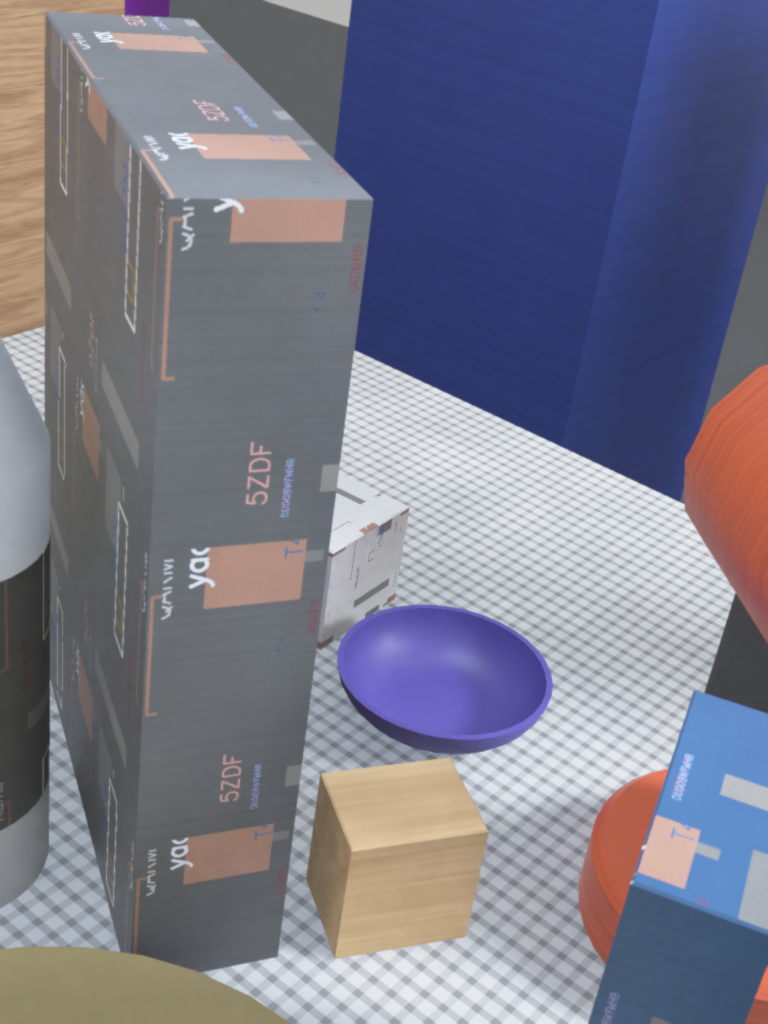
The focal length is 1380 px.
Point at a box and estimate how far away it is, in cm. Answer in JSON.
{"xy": [189, 466], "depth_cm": 39.5}
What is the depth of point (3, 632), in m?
0.463
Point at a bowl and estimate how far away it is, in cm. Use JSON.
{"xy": [443, 678], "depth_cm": 67.9}
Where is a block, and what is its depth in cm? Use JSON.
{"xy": [394, 856], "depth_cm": 50.5}
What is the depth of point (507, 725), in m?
0.648
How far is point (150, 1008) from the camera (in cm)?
47.5
